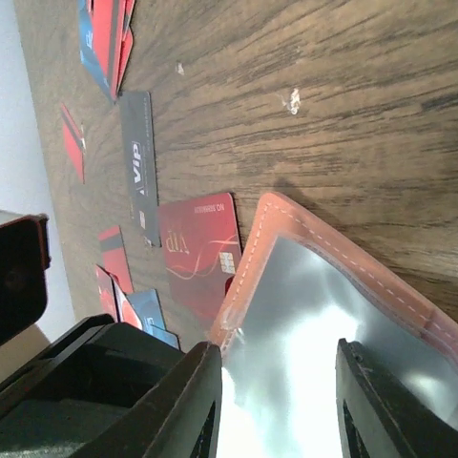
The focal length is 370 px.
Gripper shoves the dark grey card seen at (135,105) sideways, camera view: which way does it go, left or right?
left
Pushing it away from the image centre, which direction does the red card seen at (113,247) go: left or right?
left
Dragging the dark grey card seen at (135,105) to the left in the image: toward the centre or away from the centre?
away from the centre
